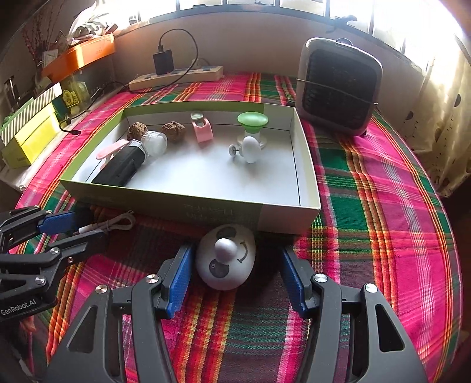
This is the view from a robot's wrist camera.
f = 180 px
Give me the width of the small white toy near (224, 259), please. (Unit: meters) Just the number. 0.037
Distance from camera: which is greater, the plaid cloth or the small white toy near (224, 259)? plaid cloth
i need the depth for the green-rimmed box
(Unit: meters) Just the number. 0.163
